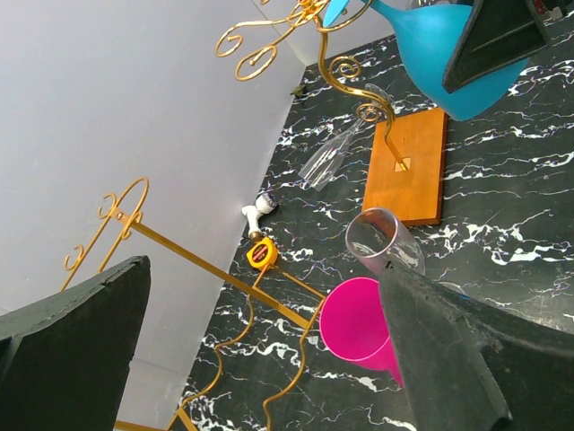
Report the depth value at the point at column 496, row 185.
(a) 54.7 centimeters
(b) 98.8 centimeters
a
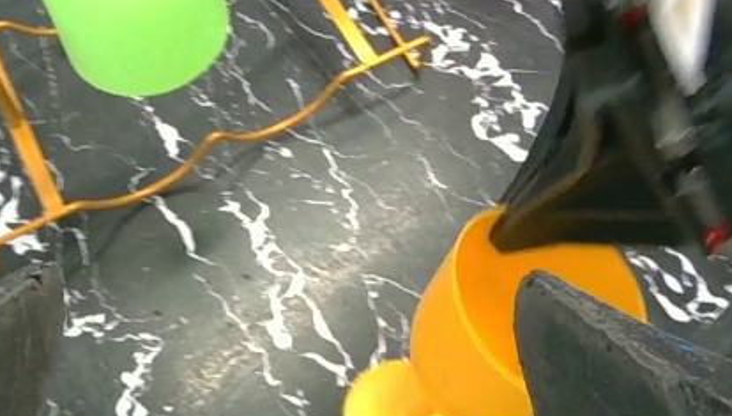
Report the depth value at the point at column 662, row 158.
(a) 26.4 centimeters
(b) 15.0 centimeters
a
